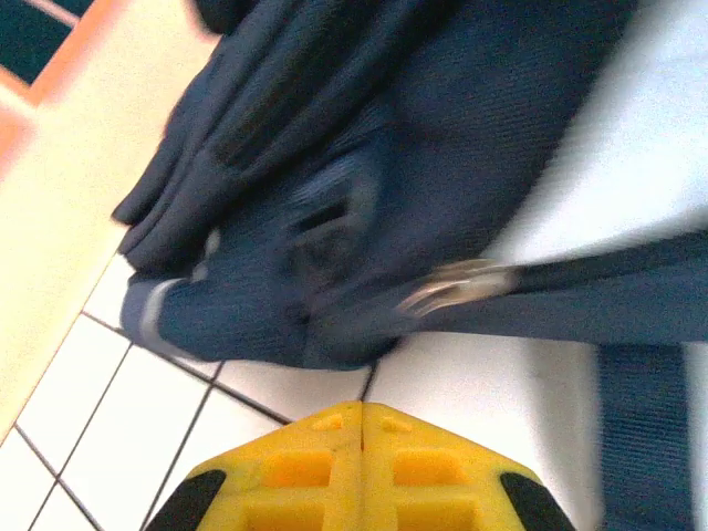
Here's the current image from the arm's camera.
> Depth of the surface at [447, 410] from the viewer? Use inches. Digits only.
6.9
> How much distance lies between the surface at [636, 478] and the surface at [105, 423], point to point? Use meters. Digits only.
0.299
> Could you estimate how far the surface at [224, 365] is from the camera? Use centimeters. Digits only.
25.4
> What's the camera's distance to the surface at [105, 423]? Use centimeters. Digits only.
28.9
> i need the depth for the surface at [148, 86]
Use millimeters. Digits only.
434
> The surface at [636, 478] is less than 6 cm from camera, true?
No.
